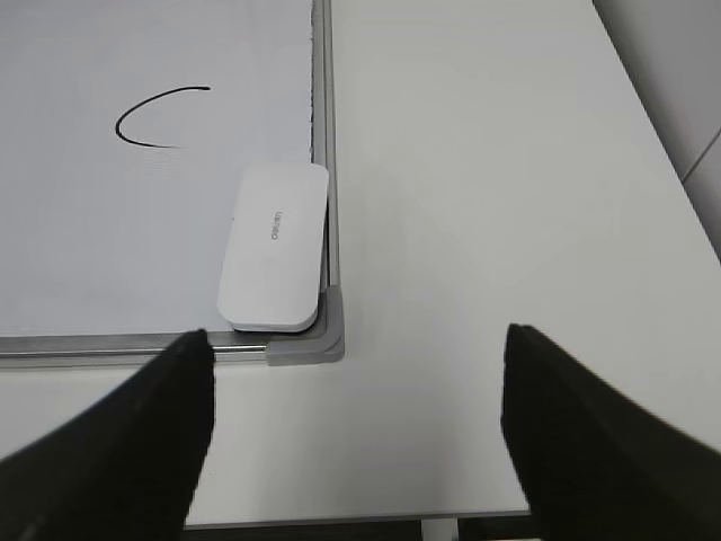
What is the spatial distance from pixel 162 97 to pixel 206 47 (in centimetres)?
7.3

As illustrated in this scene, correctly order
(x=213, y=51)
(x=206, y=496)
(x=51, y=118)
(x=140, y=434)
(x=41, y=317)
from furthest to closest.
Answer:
(x=213, y=51) > (x=51, y=118) > (x=41, y=317) > (x=206, y=496) > (x=140, y=434)

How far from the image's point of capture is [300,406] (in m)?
0.318

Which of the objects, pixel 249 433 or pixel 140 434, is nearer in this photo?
pixel 140 434

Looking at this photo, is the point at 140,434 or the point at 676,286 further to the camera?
the point at 676,286

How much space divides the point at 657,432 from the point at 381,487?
0.239 m

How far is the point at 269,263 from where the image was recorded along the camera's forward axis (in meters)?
0.347

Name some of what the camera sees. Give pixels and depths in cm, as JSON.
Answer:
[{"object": "white table", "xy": [486, 203], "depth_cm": 41.0}]

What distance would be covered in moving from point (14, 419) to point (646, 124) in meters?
0.496

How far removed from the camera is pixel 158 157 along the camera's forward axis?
42.3cm

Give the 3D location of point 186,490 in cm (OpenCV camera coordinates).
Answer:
(-3.2, 4.4, 10.3)

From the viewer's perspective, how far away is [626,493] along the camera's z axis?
0.237 feet

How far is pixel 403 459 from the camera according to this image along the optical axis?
0.303 m

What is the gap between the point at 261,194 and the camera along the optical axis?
0.381 meters

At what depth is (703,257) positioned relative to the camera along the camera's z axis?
0.385 meters

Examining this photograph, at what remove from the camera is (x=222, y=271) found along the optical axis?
13.30 inches

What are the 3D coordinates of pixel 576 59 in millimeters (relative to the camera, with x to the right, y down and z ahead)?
(195, -175, 511)

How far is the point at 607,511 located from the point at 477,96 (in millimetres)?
441
